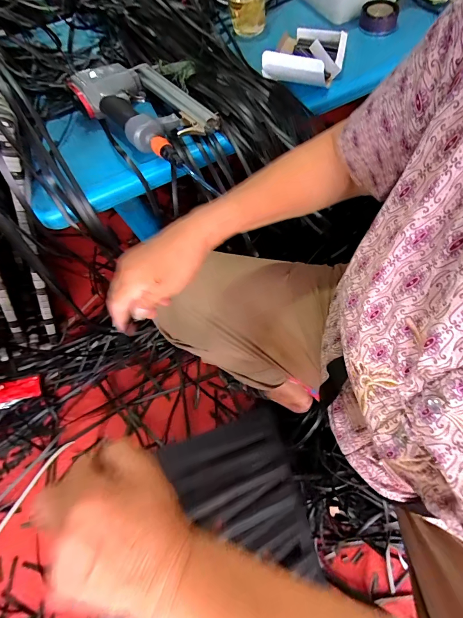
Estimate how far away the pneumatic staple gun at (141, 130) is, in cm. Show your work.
Edge pixels: (68, 83), (219, 126)
Physical size ~ 26.7 cm
Apparent size = sqrt((219 - 68)**2 + (126 - 83)**2) = 157 px
Focal length ~ 310 px
Distance = focal length * physical size / apparent size = 310 * 26.7 / 157 = 52.7 cm
